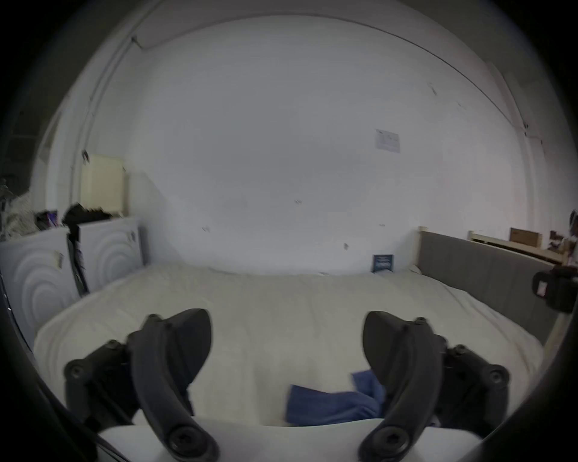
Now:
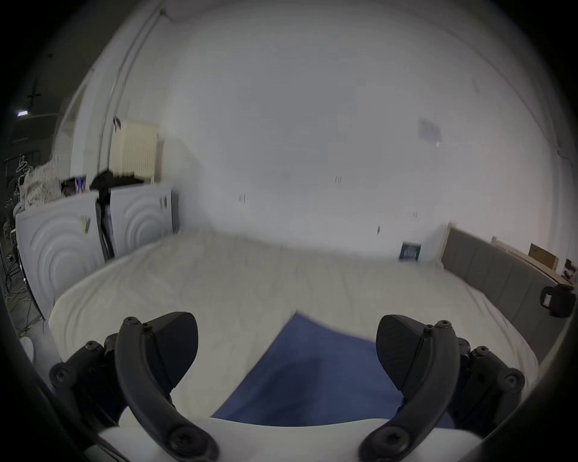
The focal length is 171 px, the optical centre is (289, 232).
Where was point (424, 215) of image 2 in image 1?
[391, 224]
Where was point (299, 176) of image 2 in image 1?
[258, 202]
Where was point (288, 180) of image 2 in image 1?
[249, 207]
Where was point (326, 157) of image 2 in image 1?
[284, 180]
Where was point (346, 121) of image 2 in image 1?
[301, 142]
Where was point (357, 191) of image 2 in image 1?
[318, 210]
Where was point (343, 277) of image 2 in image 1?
[309, 299]
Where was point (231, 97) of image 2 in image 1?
[191, 128]
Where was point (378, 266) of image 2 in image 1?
[349, 282]
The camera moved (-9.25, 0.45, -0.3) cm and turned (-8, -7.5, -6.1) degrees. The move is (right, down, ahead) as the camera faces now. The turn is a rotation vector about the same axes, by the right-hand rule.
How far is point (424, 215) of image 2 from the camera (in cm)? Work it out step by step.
Match in image 1: (391, 224)
Lens distortion: too large to triangulate
Depth ≈ 101.0 cm
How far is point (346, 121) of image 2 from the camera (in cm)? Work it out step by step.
Match in image 1: (301, 142)
Lens distortion: too large to triangulate
Depth ≈ 94.5 cm
